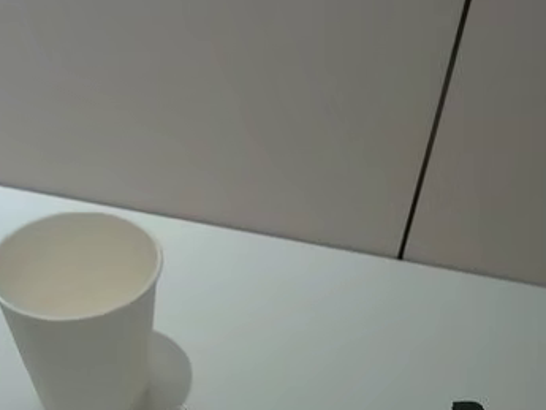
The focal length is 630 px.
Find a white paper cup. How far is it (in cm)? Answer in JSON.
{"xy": [70, 279], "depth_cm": 36.7}
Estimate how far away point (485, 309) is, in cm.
51.1
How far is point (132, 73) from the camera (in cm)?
47.2
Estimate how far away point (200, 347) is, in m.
0.443
